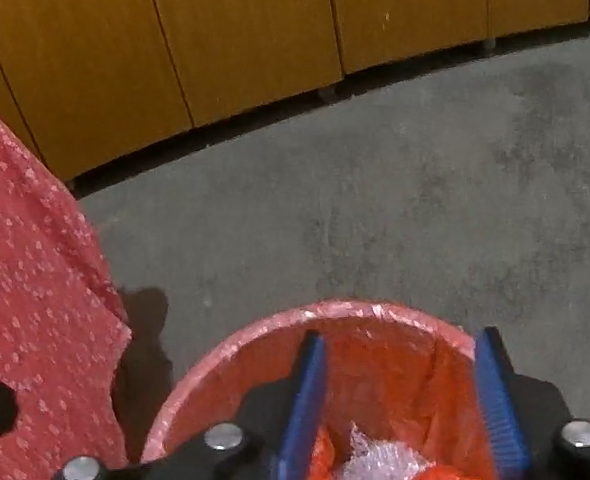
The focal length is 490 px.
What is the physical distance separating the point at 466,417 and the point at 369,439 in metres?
0.145

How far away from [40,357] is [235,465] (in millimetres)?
408

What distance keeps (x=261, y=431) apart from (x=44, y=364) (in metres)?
0.405

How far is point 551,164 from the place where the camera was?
0.853 metres

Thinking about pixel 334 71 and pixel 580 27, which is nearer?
pixel 334 71

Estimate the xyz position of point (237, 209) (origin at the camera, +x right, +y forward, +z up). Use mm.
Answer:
(-118, 978, 60)

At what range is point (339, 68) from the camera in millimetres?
1135

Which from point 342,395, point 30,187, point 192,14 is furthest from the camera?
point 192,14

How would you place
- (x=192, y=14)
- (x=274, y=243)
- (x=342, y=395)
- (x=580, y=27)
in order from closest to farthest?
(x=342, y=395) → (x=274, y=243) → (x=192, y=14) → (x=580, y=27)

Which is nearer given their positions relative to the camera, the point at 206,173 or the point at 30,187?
the point at 30,187

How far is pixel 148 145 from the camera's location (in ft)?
3.711

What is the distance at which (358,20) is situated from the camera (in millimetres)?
1061

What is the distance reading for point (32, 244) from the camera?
492 mm

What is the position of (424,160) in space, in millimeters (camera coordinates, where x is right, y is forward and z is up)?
(259, 951, 160)

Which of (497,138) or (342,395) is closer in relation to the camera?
(342,395)

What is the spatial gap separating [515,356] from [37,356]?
0.575m

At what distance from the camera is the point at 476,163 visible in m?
0.908

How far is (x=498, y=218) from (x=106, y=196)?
2.935ft

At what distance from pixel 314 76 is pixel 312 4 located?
0.183m

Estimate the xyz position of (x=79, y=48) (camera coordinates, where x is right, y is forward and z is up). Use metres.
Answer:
(-0.489, 0.931, 0.399)

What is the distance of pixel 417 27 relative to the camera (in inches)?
43.56

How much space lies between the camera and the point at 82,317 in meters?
0.545

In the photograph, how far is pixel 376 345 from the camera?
0.385m
